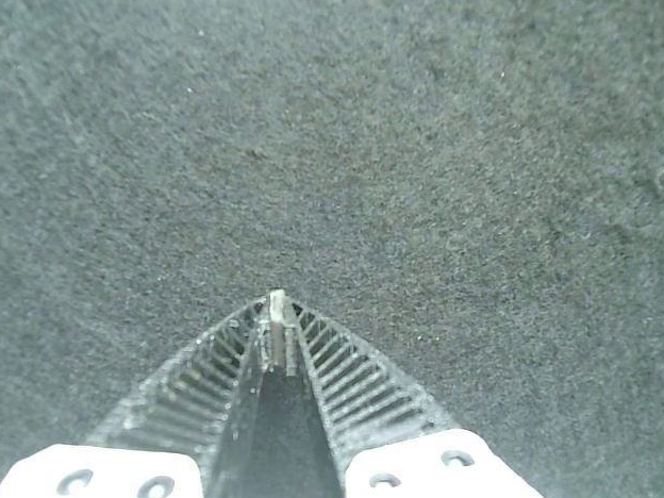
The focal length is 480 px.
Work out how far the surface at (x=98, y=89) is from the camera's viewpoint. Measure in millimetres. Reply in plain English. Roughly 132 mm.
How far is the surface at (x=199, y=315) from where the picture was taken? Measure in millimetres. Reply in plain English. Looks like 137 mm.
The surface at (x=125, y=49) is how far from the bare black cloth located at (x=419, y=153)? Measure in millimetres. Reply in plain English. I get 87 mm.
What's the camera depth reading for the surface at (x=321, y=72)? Measure in millimetres. Reply in plain English. I'd estimate 138 mm.
Quick one: depth of the surface at (x=133, y=137)? Measure in millimetres. Reply in plain English. It's about 133 mm away.
